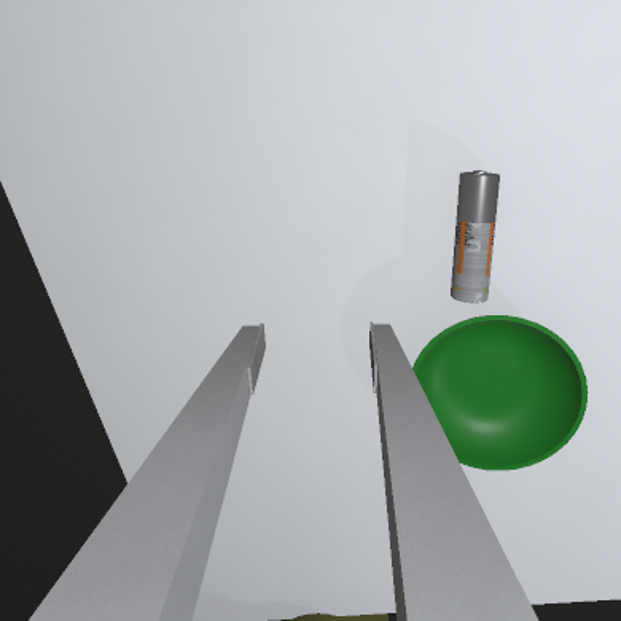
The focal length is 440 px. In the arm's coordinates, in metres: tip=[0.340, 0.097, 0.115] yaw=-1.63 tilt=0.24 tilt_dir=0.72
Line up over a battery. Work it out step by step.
Battery: pixel (475, 236)
Where the gripper would land: (361, 252)
Gap right in the picture ≈ 0.063 m
Gap up in the picture ≈ 0.017 m
Picture right, in the arm's axes = (cos(yaw), sin(yaw)) = (cos(-1.63), sin(-1.63)) = (-0.059, -0.998)
Picture up, in the arm's axes = (-sin(yaw), cos(yaw)) = (0.998, -0.059)
Move = gap right × picture right + gap up × picture up = 0.063 × (-0.059, -0.998) + 0.017 × (0.998, -0.059) = (0.013, -0.064) m
Target = tip + move = (0.340, 0.097) + (0.013, -0.064) = (0.353, 0.033) m
Length of the move = √(0.013² + (-0.064)²) = 0.065 m
Lined up before the move (within 0.02 m)? 0.065 ≥ 0.02, so no
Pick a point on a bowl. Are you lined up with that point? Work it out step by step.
Bowl: pixel (503, 390)
Where the gripper would land: (361, 252)
Gap right in the picture ≈ 0.089 m
Gap up in the picture ≈ -0.083 m
Picture right, in the arm's axes = (cos(yaw), sin(yaw)) = (cos(-1.63), sin(-1.63)) = (-0.059, -0.998)
Picture up, in the arm's axes = (-sin(yaw), cos(yaw)) = (0.998, -0.059)
Move = gap right × picture right + gap up × picture up = 0.089 × (-0.059, -0.998) + (-0.083) × (0.998, -0.059) = (-0.088, -0.084) m
Target = tip + move = (0.340, 0.097) + (-0.088, -0.084) = (0.252, 0.013) m
Length of the move = √((-0.088)² + (-0.084)²) = 0.122 m
Lined up (within 0.02 m)? 0.122 ≥ 0.02, so no
